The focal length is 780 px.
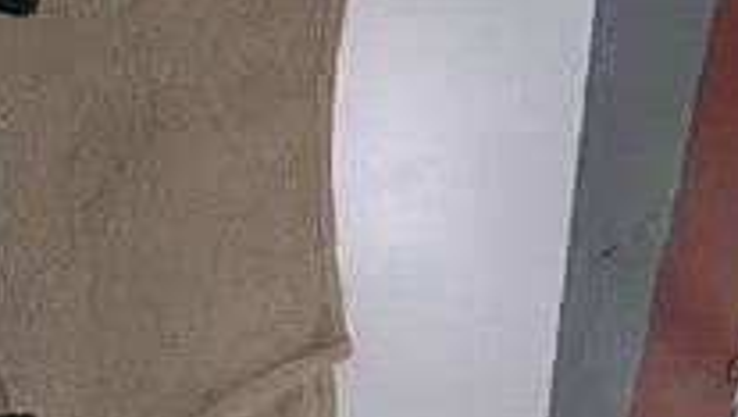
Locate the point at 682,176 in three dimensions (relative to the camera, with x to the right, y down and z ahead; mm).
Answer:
(919, -94, 2291)

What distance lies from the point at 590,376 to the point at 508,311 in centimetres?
203.7

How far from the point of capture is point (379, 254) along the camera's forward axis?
0.43 m

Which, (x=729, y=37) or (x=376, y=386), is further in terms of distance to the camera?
(x=729, y=37)

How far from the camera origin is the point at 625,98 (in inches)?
77.02

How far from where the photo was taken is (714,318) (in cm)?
284.2

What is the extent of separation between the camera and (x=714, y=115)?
225.9 cm

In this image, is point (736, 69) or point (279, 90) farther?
point (736, 69)

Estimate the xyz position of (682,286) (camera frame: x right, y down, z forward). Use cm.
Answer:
(103.5, 26.0, 257.6)

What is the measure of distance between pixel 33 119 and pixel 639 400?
277.9 cm

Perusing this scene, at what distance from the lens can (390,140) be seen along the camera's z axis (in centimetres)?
40.4

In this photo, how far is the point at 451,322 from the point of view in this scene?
1.646 ft

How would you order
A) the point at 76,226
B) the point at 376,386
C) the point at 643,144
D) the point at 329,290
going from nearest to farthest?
the point at 76,226 < the point at 329,290 < the point at 376,386 < the point at 643,144

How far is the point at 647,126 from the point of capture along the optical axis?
2.06 m

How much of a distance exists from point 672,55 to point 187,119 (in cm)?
194.2

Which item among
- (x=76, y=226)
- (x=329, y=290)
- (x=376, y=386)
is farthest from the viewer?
(x=376, y=386)

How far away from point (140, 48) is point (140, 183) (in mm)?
53

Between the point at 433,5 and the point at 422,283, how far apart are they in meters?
0.17

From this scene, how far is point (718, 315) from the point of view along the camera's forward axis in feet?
9.34

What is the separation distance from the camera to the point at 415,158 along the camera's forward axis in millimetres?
420

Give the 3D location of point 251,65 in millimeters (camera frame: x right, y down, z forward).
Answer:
(-46, -56, 303)

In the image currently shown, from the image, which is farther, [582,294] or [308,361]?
[582,294]

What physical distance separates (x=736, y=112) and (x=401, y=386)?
2.16 metres
